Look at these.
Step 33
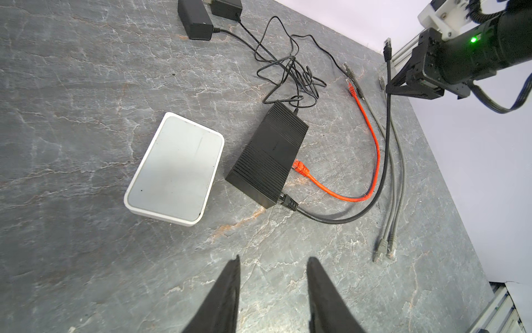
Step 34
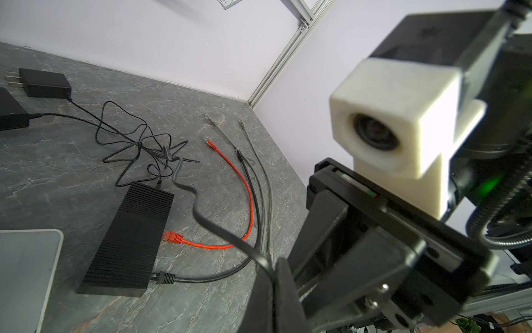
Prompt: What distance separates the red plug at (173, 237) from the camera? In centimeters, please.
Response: 29.9

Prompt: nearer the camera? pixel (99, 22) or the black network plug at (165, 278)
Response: black network plug at (165, 278)

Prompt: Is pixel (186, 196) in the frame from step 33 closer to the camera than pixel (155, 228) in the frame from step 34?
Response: Yes.

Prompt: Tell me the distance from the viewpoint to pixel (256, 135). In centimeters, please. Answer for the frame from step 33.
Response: 25.0

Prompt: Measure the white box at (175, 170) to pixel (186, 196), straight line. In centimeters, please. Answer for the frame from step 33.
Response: 2.9

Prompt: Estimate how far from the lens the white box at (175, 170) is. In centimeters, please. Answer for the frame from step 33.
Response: 19.5

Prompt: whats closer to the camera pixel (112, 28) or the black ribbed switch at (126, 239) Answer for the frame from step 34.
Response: black ribbed switch at (126, 239)

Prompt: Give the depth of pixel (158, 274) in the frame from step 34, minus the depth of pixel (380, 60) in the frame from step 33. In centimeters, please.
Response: -35.9

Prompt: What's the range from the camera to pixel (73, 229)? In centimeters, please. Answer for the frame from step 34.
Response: 24.2

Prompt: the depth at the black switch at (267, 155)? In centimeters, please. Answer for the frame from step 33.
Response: 24.8

